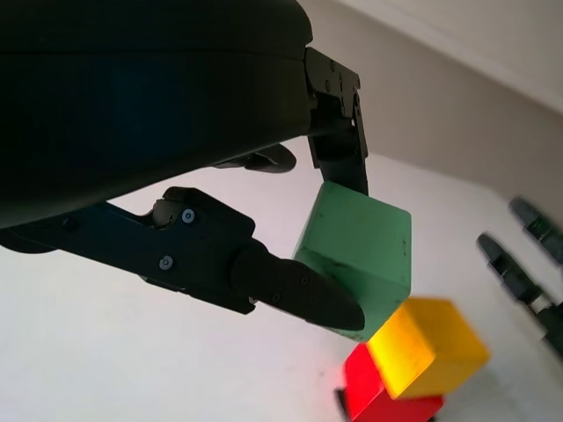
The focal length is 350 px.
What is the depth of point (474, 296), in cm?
40.0
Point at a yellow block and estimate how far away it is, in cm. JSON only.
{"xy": [426, 345], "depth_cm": 19.2}
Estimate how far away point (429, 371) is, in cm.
19.1
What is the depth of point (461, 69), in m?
0.555
